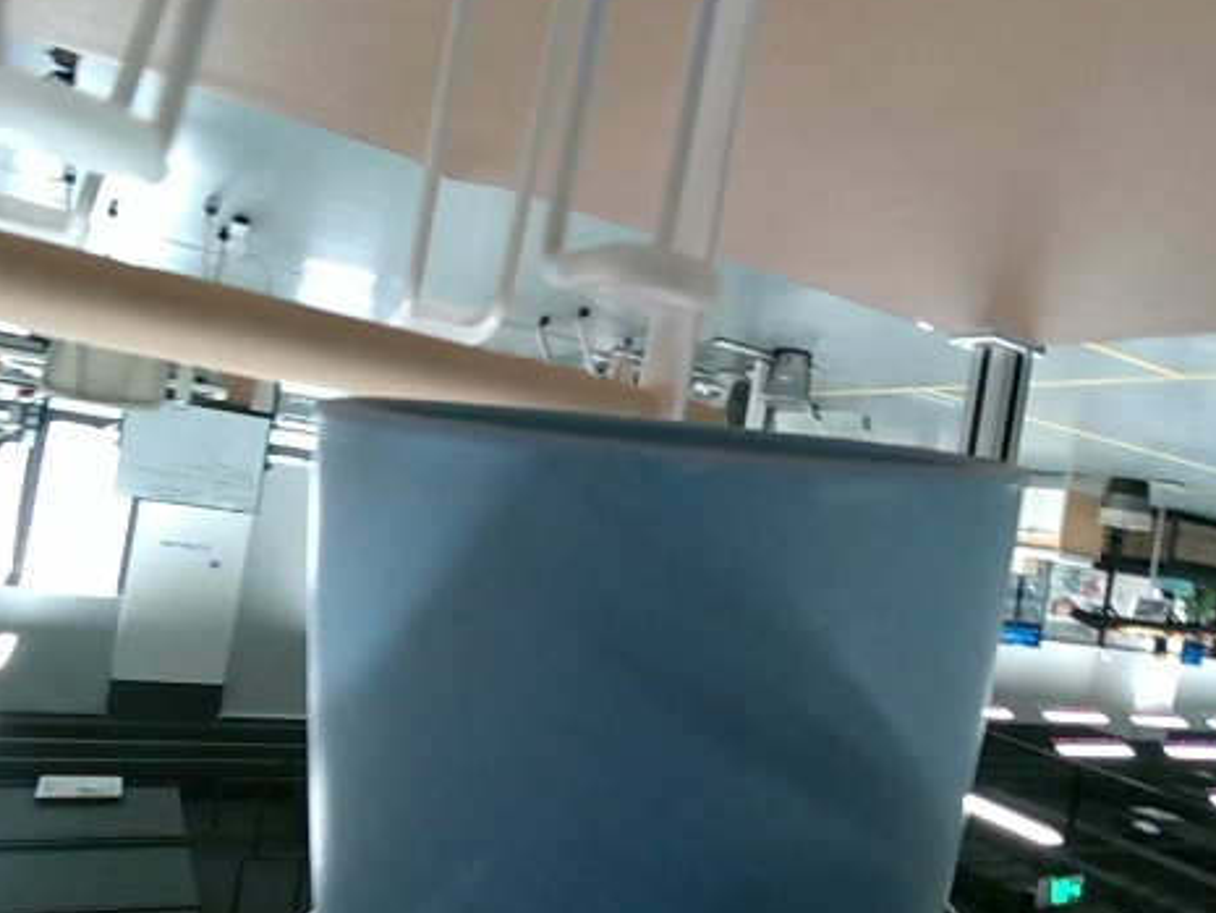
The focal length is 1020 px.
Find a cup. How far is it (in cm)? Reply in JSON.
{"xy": [652, 744], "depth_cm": 8.8}
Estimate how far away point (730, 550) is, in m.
0.085
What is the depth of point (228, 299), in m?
0.158
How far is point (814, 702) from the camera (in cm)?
9.0
